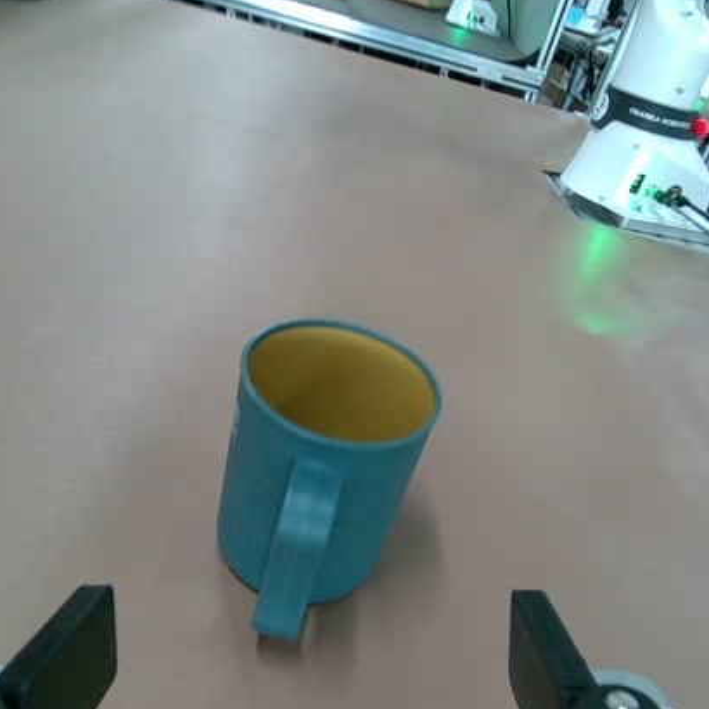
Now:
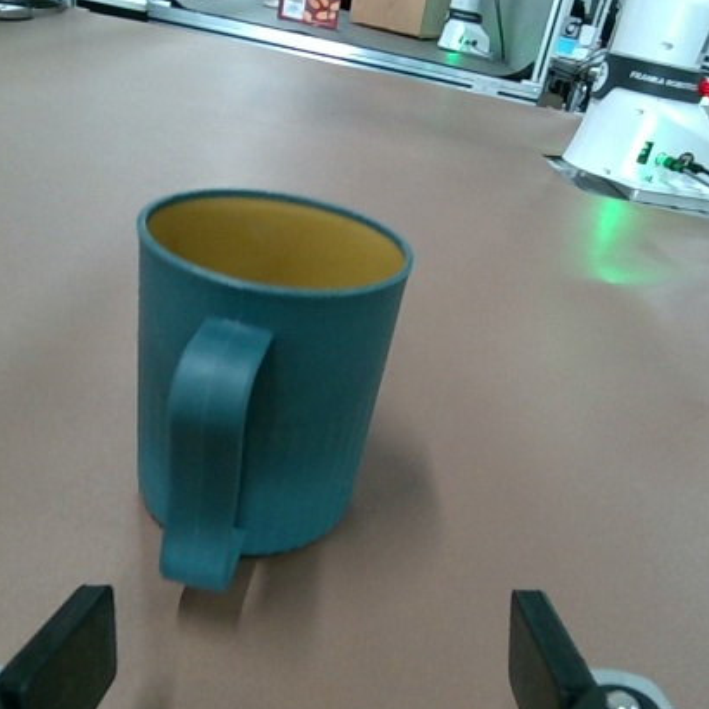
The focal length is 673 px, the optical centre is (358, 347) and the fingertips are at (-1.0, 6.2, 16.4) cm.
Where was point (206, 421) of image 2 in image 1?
[301, 543]
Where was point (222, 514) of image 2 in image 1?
[301, 593]
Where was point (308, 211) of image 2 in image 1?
[362, 341]
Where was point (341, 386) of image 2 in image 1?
[385, 496]
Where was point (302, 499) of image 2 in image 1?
[347, 567]
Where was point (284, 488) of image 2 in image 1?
[337, 562]
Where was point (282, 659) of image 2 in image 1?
[332, 687]
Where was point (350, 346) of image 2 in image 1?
[394, 472]
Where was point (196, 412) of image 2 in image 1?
[295, 538]
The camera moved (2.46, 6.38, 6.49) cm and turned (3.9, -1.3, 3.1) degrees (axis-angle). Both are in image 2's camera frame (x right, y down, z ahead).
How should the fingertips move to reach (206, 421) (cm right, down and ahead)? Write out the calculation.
In image 1: (301, 543)
Lens distortion: small
Corrected for the turn = (301, 543) rotated by (-3.9, 1.3, -3.1) degrees = (327, 596)
Shift in y = 596 − 421 = 175 px
Pixels from centre = 596 − 347 = 249 px
Depth = (focal length × move down − pixels from centre × move ahead) / shift = (673 × 6.38 − 249 × 6.49) / 175 = (4293.74 − 1616.01) / 175 = 2677.73 / 175 = 15.3 cm
Right of the camera = (x − centre x) × depth / focal length = (206 − 358) × 15.3 / 673 = -3.5 cm
Down from the camera = (y − centre y) × depth / focal length = (421 − 347) × 15.3 / 673 = 1.7 cm
From the fingertips = (right, down, depth) − fingertips = (-3.5, 1.7, 15.3) − (-1.0, 6.2, 16.4) = (-2.5, -4.5, -1.1) cm
Would closing now pinch that exact spot? no
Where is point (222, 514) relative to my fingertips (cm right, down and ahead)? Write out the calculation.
In image 1: (301, 593)
Lens distortion: small
Corrected for the turn = (301, 593) rotated by (-3.9, 1.3, -3.1) degrees = (330, 648)
Shift in y = 648 − 514 = 134 px
Pixels from centre = 648 − 347 = 301 px
Depth = (focal length × move down − pixels from centre × move ahead) / shift = (673 × 6.38 − 301 × 6.49) / 134 = (4293.74 − 1953.49) / 134 = 2340.25 / 134 = 17.5 cm
Right of the camera = (x − centre x) × depth / focal length = (222 − 358) × 17.5 / 673 = -3.5 cm
Down from the camera = (y − centre y) × depth / focal length = (514 − 347) × 17.5 / 673 = 4.3 cm
From the fingertips = (right, down, depth) − fingertips = (-3.5, 4.3, 17.5) − (-1.0, 6.2, 16.4) = (-2.5, -1.9, 1.1) cm
Would closing now pinch that exact spot? no
